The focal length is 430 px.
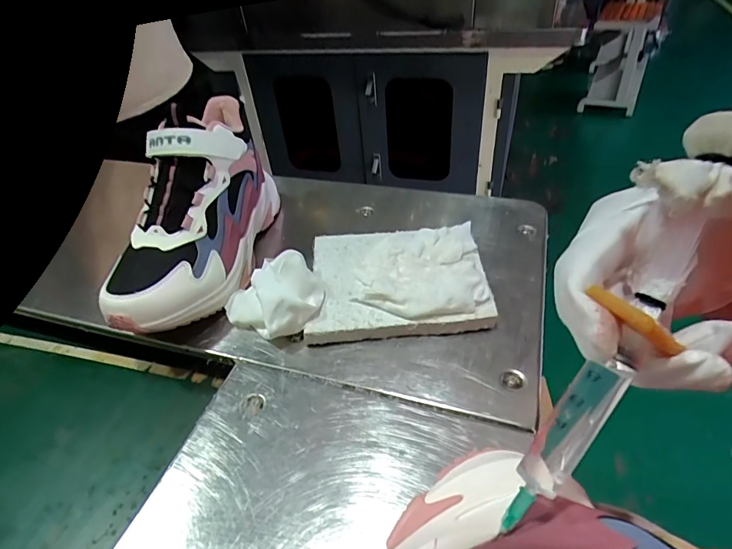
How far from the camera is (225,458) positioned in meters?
0.30

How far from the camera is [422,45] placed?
141.3 cm

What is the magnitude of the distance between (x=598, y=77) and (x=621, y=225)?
9.085ft

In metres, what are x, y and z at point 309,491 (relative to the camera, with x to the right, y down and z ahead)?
(-0.036, 0.137, 0.275)

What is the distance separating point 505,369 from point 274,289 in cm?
19.5

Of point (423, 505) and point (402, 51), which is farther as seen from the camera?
point (402, 51)

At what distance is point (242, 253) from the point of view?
427 mm

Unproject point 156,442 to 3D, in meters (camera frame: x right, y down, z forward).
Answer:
(-0.168, 0.135, 0.349)

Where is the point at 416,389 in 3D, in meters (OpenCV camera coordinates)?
(0.038, 0.087, 0.328)

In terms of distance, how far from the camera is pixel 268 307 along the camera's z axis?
35.0cm

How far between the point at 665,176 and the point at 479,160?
1.56 meters

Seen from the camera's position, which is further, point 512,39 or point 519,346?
point 512,39

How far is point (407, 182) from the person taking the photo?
173.9 centimetres

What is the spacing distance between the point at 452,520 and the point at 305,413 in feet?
0.51

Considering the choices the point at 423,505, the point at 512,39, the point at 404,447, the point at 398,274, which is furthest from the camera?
the point at 512,39

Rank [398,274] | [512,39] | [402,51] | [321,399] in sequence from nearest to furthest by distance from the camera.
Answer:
1. [321,399]
2. [398,274]
3. [512,39]
4. [402,51]

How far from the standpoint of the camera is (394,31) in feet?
4.43

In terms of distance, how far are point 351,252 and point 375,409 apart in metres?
0.17

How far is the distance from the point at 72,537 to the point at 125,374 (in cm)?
13.8

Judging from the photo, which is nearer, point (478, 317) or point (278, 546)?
point (278, 546)

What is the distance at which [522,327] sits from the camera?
36.4cm

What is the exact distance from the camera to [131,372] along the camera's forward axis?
40.3 cm

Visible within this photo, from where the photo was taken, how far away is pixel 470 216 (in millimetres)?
500
